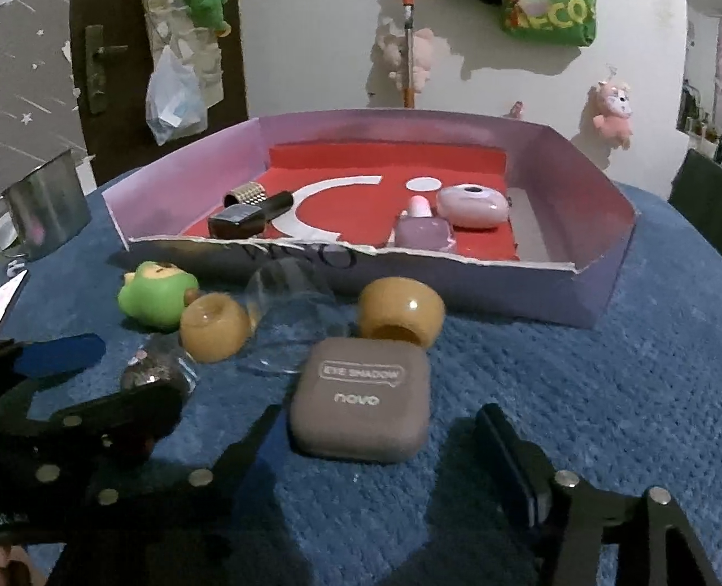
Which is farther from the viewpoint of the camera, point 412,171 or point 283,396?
point 412,171

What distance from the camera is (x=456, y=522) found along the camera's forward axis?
89mm

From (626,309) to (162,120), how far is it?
3.413ft

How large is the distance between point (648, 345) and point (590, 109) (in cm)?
127.3

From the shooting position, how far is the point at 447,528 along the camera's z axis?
8.8cm

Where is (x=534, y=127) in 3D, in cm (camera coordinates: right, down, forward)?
(16.5, -16.6, 27.9)

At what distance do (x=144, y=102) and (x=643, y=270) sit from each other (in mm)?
1137

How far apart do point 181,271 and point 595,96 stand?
1.391m

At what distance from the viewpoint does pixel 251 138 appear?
0.346 m

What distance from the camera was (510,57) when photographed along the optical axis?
92.8 centimetres

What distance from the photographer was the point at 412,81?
984 mm

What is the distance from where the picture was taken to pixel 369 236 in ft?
0.780

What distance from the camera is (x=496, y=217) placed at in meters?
0.219

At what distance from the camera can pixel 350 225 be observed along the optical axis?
0.253 meters

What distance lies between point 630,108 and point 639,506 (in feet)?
4.491

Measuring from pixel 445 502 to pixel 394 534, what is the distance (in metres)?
0.020

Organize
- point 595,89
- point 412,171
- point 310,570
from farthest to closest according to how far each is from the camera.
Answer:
point 595,89, point 412,171, point 310,570

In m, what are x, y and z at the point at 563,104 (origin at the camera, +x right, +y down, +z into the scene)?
(0.717, -0.709, 0.967)

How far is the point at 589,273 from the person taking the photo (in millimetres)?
129

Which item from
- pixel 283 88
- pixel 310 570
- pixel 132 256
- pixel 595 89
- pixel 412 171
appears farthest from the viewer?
pixel 283 88

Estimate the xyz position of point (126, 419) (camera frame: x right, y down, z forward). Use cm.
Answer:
(-7.8, 3.9, 8.9)

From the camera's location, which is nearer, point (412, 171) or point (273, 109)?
point (412, 171)
